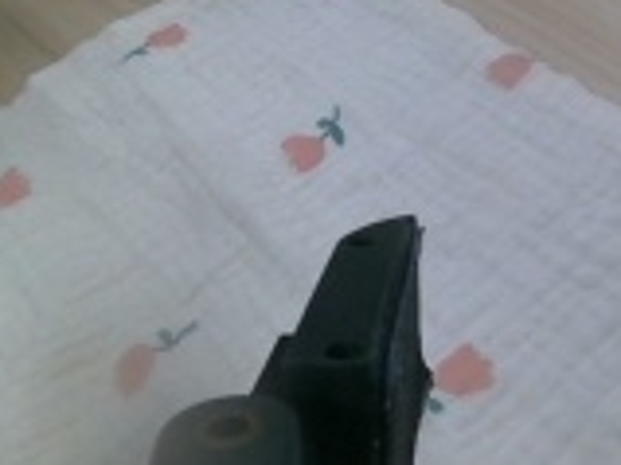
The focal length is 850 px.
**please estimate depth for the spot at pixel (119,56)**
345 mm

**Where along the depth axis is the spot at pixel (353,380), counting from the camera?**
71 mm

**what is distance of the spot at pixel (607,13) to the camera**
274 mm

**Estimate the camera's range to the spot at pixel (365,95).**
287 mm

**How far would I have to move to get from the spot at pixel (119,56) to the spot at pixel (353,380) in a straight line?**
294 mm

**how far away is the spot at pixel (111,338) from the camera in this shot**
257 mm

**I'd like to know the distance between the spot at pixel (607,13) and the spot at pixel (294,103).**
110 mm

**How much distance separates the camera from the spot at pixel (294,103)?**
295 mm

